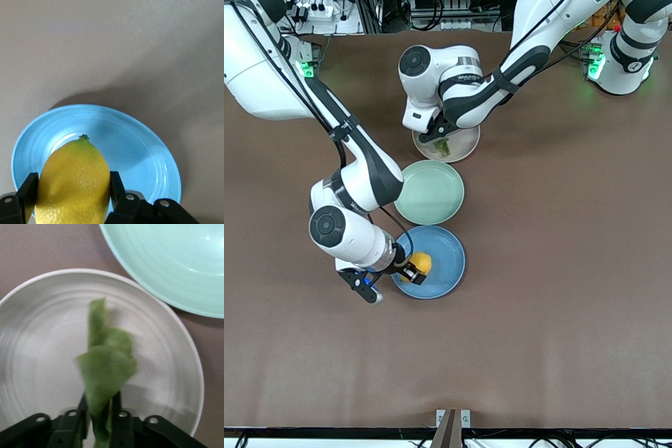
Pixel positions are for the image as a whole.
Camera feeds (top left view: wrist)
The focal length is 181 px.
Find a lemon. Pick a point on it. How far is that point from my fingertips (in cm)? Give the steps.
Where the fingertips would meet: at (74, 178), depth ~ 16.4 cm
Lemon: at (73, 182), depth ~ 12.8 cm
Forward = object depth - fingertip depth = 12.8 - 16.4 = -3.6 cm
Right of the fingertips ~ 0.2 cm
Down from the fingertips ~ -1.0 cm
Total distance = sqrt(forward**2 + right**2 + down**2) = sqrt((-3.6)**2 + 0.2**2 + (-1.0)**2) = 3.7 cm
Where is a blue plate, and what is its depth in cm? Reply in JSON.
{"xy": [141, 154], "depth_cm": 19.5}
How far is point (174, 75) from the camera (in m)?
0.175
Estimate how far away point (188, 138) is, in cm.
19.1
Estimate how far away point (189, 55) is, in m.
0.167
